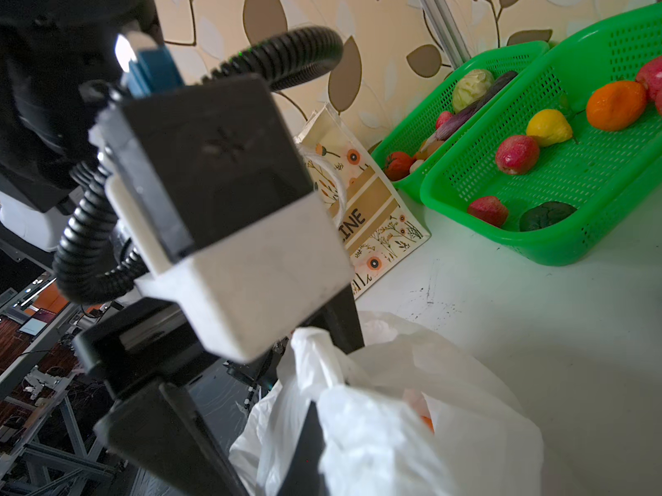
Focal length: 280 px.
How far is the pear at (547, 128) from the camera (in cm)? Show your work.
True span ~ 5.4 cm
Endpoints: (541, 111), (553, 144)
Span in pixels = sqrt((553 - 541)**2 + (144 - 111)**2) = 35 px
Depth = focal length * true span / span in pixels = 280 * 5.4 / 35 = 43.2 cm
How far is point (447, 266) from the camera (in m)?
0.465
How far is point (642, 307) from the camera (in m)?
0.271
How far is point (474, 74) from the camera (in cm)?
62.3
